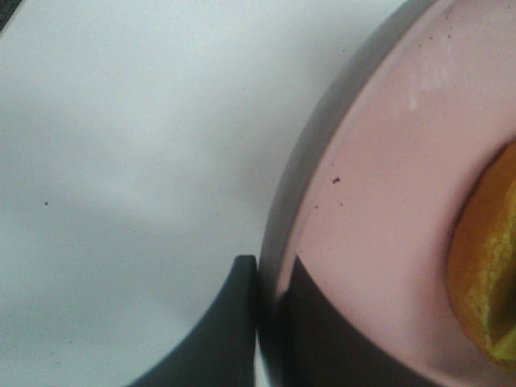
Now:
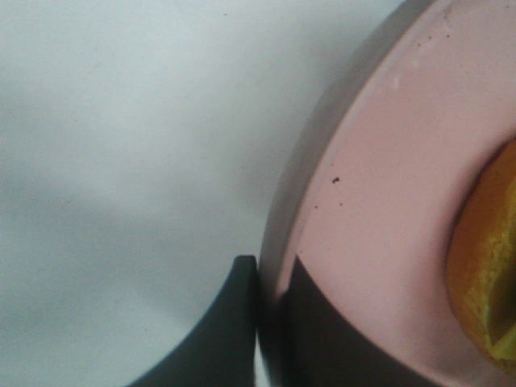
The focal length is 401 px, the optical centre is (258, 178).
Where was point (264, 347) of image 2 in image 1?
on the gripper
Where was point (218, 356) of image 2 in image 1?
on the gripper
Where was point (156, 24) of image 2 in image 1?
[291, 69]
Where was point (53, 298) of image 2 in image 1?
[195, 303]
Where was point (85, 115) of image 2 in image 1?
[232, 148]
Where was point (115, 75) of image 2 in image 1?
[257, 113]
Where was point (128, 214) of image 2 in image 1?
[257, 230]
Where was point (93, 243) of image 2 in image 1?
[228, 256]
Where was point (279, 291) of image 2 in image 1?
on the gripper
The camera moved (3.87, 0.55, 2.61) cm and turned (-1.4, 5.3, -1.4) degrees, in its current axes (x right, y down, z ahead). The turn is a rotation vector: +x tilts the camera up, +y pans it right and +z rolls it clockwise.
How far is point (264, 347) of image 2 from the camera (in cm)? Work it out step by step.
Match in image 1: it moves with the camera, so can't triangulate
Estimated depth: about 9.5 cm
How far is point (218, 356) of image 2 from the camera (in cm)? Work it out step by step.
Match in image 1: it moves with the camera, so can't triangulate
Estimated depth: about 6.8 cm
